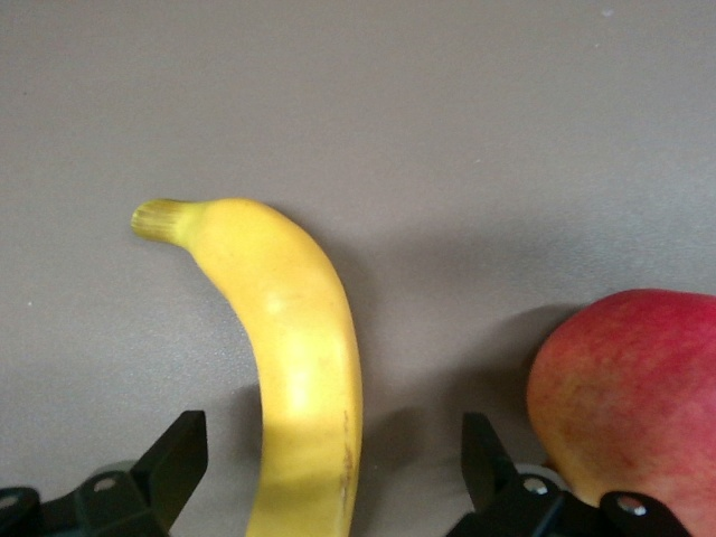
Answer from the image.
Prompt: Tell me how the hand must move, in its own frame, to be at the apple.
Response: 79 millimetres to the right, then 38 millimetres up, then 48 millimetres back.

Prompt: lateral/vertical alignment correction for the banana
Response: 19 millimetres to the left, then 61 millimetres up.

Prompt: Where along the depth axis is the banana, counting from the camera?
Response: 148 millimetres.

